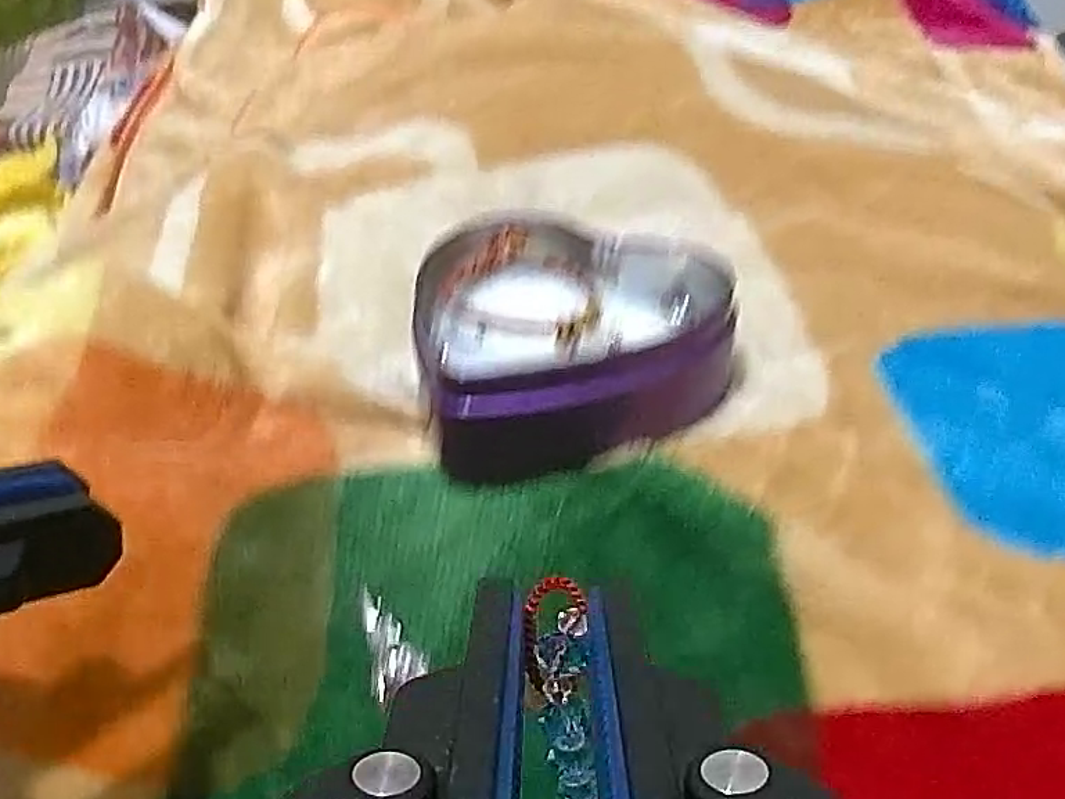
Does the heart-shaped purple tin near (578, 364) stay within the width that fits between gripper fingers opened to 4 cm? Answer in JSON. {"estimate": false}
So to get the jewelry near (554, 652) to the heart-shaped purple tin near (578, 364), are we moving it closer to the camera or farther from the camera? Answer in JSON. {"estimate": "farther"}
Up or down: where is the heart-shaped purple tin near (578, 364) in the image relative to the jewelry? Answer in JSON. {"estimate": "up"}
